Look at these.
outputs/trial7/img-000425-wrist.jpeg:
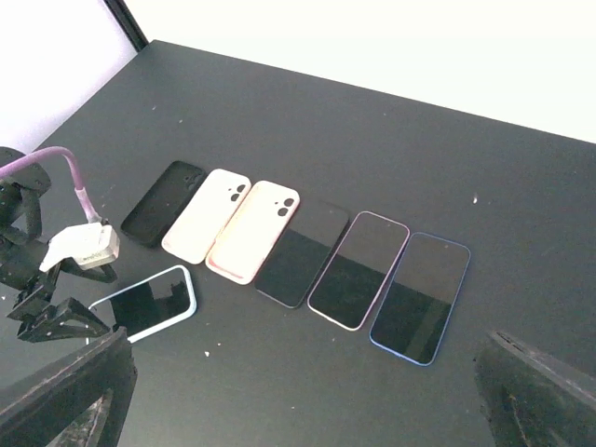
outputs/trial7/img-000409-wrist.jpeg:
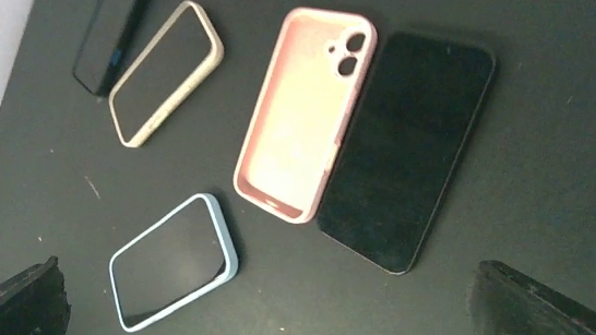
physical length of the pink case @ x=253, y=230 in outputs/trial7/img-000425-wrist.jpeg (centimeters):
15.4
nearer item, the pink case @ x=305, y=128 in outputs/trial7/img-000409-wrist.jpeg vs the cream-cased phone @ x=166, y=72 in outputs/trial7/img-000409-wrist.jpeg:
pink case
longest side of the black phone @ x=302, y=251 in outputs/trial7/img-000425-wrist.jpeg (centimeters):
14.6
